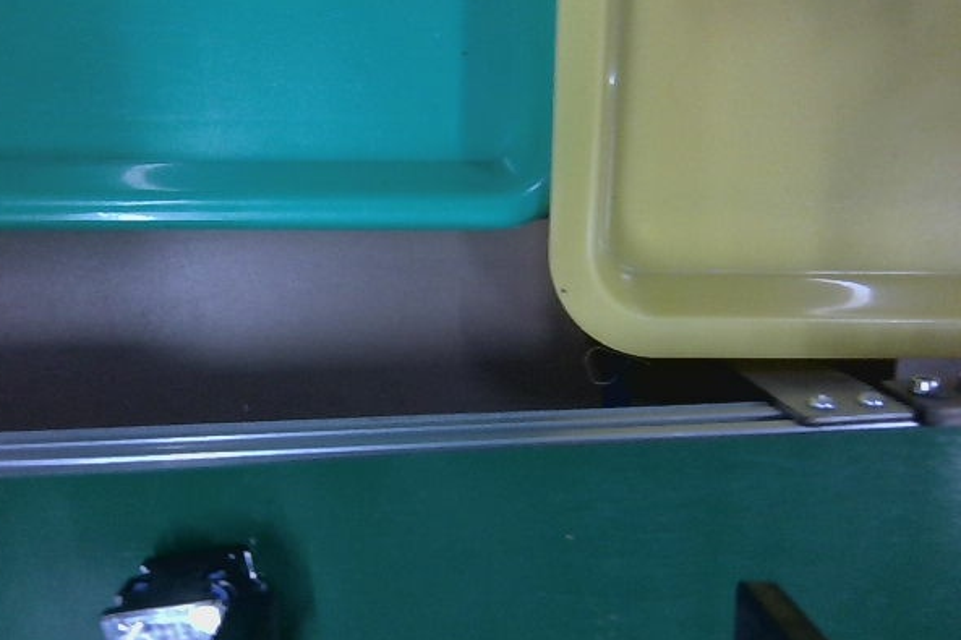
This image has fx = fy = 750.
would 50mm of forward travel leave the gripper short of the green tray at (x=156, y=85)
Yep.
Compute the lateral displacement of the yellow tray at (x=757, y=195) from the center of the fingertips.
Right 9.8cm.
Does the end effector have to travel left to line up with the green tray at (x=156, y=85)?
Yep.
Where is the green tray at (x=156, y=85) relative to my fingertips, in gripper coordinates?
Left 11.0cm, up 13.0cm and forward 10.8cm.
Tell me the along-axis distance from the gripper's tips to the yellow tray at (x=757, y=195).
11.7cm.
